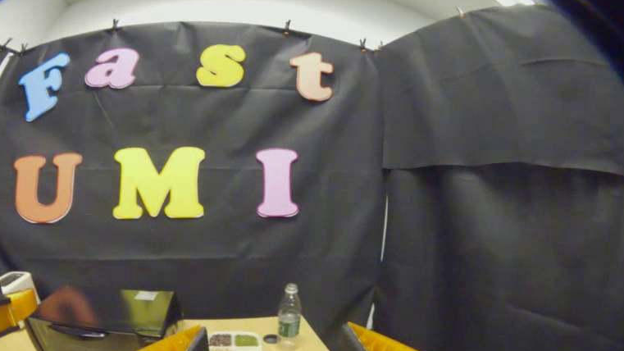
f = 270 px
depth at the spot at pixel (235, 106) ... 103.0 centimeters
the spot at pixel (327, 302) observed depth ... 98.3 centimeters
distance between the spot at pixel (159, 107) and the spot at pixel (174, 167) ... 29.6 centimeters
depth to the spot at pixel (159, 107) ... 89.3 centimeters
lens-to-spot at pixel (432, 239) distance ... 83.0 centimeters
